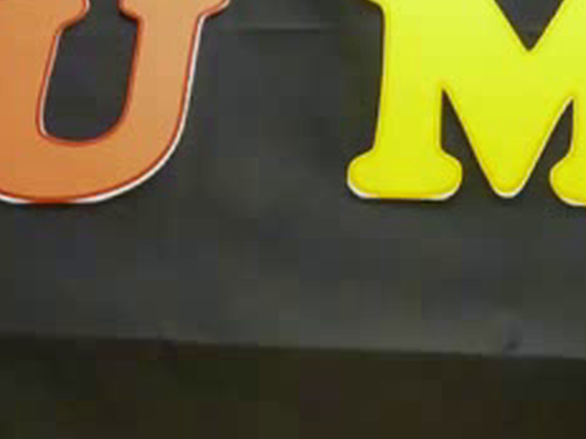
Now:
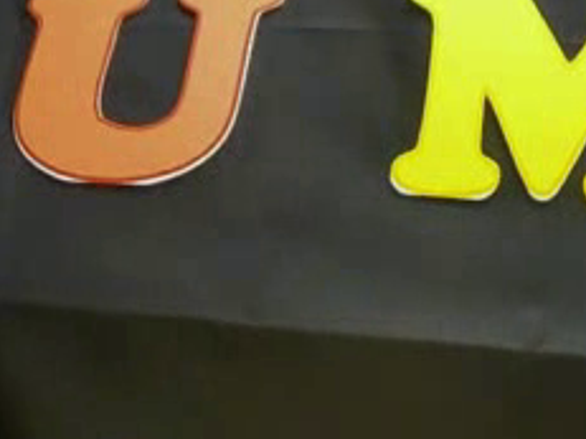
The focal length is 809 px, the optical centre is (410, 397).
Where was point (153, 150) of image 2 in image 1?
[99, 165]
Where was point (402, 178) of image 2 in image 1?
[360, 181]
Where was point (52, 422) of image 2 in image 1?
out of view
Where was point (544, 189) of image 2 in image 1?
[508, 184]
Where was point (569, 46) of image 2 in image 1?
[527, 35]
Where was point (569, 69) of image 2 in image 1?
[528, 58]
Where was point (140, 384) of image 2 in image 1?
[99, 408]
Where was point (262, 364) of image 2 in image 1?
[223, 381]
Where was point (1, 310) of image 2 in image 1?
out of view
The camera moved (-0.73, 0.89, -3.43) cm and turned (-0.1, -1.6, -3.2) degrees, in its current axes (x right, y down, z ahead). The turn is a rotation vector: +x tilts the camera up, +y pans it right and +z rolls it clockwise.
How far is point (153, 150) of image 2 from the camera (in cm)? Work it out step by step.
Same point in image 1: (99, 165)
Lens distortion: too large to triangulate
Estimated depth ≈ 75.4 cm
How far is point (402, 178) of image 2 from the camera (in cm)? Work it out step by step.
Same point in image 1: (360, 181)
Lens distortion: too large to triangulate
Estimated depth ≈ 76.1 cm
